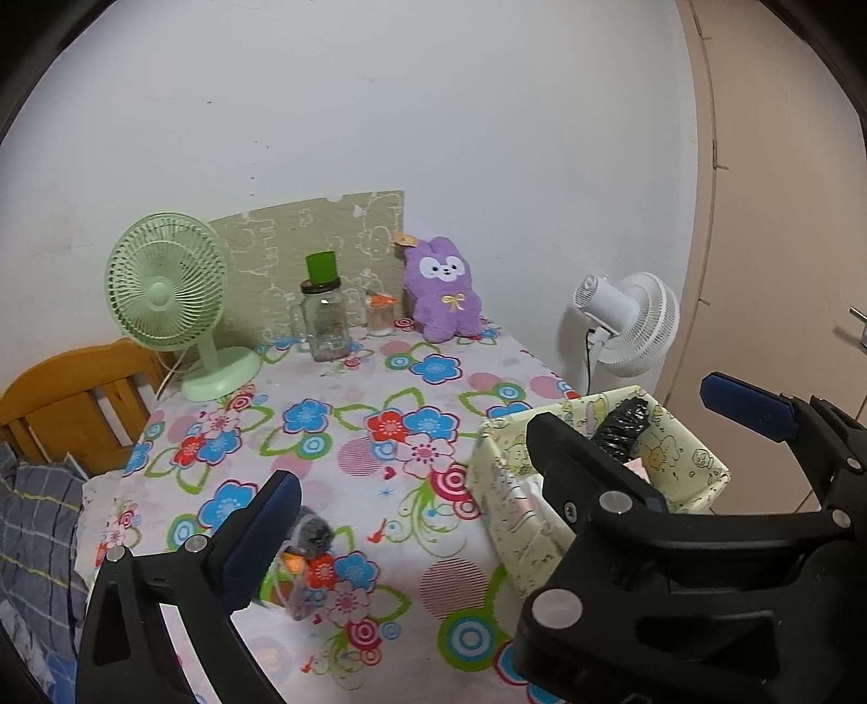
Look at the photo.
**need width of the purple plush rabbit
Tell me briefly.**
Looks like 120 mm.

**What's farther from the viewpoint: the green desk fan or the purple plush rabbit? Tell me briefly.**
The purple plush rabbit, I'd say.

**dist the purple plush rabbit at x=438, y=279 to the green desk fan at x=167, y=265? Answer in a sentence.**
I'd say 474 mm.

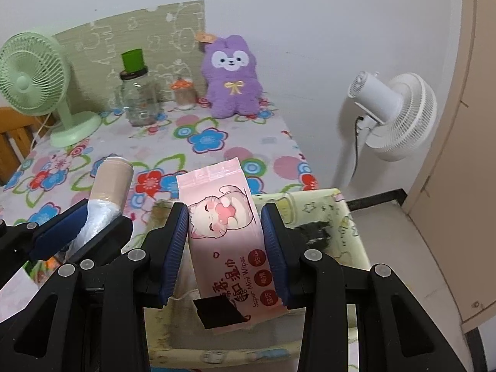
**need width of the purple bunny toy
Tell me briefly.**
Looks like 123 mm.

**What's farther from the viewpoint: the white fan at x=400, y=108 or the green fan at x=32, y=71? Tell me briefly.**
The white fan, I'd say.

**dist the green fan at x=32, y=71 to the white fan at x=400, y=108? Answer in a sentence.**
I'd say 939 mm.

